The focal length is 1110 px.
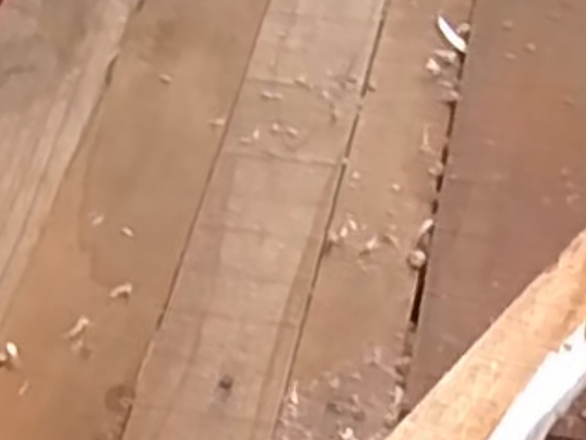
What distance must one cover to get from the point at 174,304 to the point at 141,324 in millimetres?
25

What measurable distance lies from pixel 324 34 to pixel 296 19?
0.03 m

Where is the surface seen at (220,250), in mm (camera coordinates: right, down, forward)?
(-46, 20, 707)

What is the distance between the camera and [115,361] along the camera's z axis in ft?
2.17

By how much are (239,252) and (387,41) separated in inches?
8.24

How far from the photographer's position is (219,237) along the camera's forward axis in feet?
2.34

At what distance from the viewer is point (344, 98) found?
30.69 inches

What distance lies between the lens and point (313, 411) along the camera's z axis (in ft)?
2.08

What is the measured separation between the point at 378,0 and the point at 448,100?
0.11 meters

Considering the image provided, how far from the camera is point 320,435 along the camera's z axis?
2.053 feet

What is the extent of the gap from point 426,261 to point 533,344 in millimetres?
222

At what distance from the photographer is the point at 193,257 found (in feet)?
2.31

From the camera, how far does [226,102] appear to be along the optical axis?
0.78m

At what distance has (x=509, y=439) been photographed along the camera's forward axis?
0.43 m

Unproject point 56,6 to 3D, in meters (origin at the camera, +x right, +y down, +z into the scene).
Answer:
(-0.179, -0.160, 0.856)

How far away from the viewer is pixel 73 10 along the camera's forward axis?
851 mm

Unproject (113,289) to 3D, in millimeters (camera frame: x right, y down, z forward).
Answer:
(-112, 44, 690)
